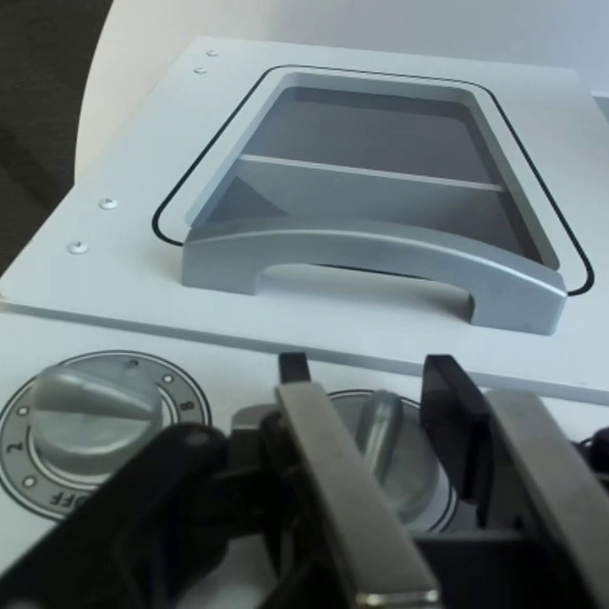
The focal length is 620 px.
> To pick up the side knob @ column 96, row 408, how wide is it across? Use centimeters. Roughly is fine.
3 centimeters
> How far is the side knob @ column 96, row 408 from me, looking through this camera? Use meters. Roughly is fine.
0.16 meters
